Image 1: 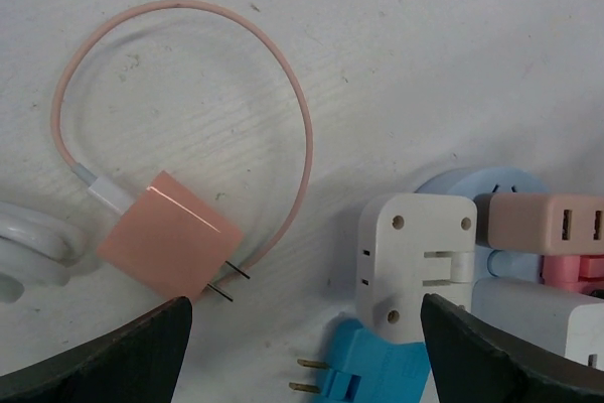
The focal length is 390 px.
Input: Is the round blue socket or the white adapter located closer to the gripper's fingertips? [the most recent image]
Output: The white adapter.
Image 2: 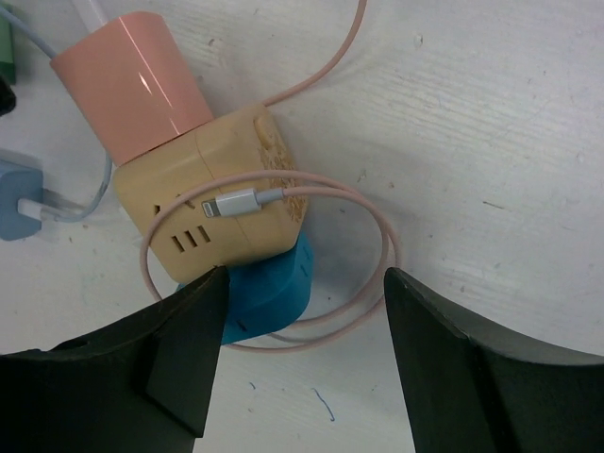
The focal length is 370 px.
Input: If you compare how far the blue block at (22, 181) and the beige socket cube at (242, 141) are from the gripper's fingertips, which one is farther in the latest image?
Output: The blue block.
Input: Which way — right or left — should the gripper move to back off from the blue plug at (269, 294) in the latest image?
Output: Right.
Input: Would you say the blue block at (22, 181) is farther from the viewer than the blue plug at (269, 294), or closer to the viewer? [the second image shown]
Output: Farther.
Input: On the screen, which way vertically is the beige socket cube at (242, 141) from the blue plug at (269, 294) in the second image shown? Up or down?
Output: Up.
